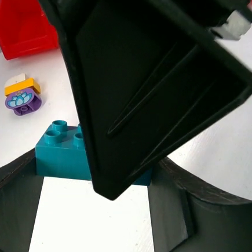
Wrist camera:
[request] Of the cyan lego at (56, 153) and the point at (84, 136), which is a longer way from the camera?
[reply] the cyan lego at (56, 153)
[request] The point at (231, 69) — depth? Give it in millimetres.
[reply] 75 millimetres
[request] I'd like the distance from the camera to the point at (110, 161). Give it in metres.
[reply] 0.096 metres
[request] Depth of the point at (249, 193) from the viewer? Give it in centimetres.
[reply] 32.9 centimetres
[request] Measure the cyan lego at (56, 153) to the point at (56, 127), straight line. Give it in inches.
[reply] 0.8 inches
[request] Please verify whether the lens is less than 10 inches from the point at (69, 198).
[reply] no
